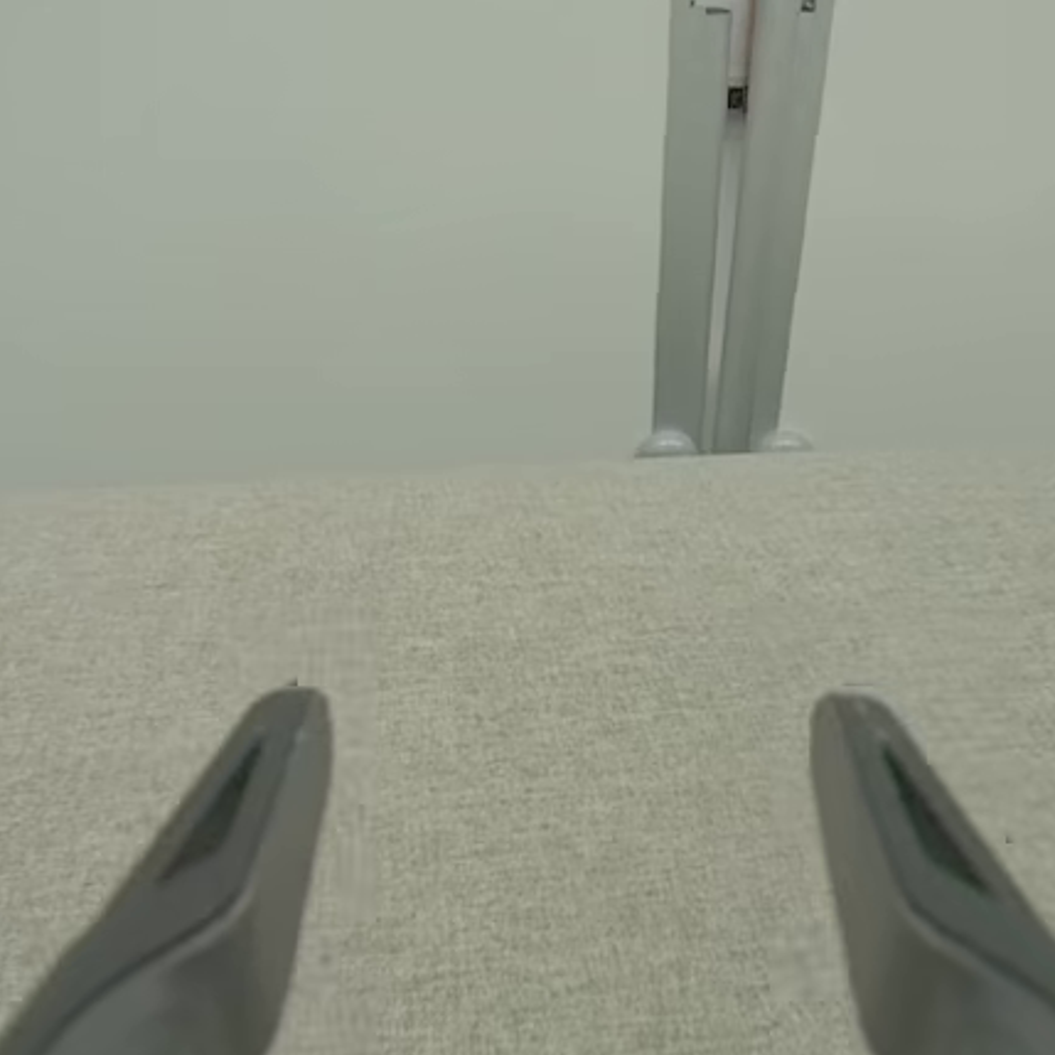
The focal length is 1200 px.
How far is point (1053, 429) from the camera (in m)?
0.735
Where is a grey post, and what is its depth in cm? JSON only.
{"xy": [770, 138], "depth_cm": 62.6}
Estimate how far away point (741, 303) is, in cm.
67.7
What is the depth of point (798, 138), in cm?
62.6
